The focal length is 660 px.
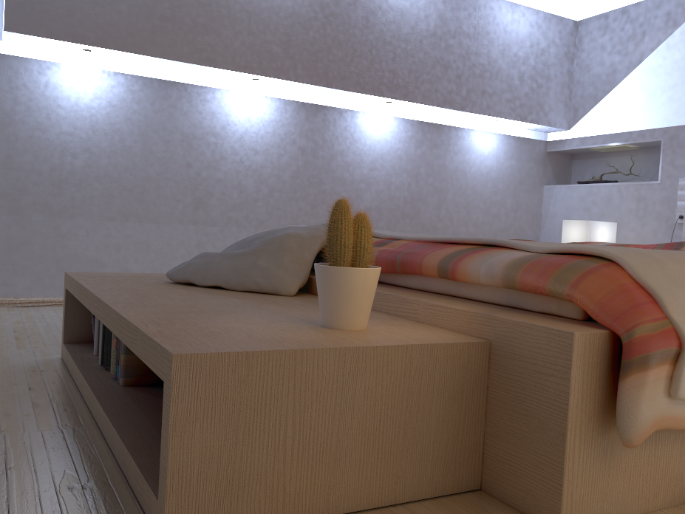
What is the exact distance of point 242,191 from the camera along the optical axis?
4.03 metres

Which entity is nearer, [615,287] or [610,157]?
[615,287]

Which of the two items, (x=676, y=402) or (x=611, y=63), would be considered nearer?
(x=676, y=402)

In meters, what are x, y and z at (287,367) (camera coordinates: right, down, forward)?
(-0.09, 0.19, 1.11)

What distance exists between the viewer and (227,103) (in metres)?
3.95

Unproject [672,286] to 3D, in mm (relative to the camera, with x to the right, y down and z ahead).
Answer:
(629, 57, 1252)

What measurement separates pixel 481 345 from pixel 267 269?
0.84 meters

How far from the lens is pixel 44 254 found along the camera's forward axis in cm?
352

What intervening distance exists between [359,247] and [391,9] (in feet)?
10.6

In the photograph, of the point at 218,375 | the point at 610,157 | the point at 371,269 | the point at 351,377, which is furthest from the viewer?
the point at 610,157

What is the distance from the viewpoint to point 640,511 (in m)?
1.26

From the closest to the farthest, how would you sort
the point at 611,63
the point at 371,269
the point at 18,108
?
the point at 371,269
the point at 18,108
the point at 611,63

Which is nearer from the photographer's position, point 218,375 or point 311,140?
point 218,375

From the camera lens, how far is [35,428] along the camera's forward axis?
1.55 metres

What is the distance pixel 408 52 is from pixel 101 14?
75.1 inches

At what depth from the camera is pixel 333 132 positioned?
4305 mm

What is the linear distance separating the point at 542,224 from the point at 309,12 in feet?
8.34

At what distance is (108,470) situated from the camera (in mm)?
1324

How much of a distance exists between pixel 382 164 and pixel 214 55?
4.56 ft

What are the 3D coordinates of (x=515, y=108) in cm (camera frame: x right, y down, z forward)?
(126, -108, 475)

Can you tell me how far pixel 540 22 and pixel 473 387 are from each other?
166 inches

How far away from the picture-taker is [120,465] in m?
1.34

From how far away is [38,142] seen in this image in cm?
346
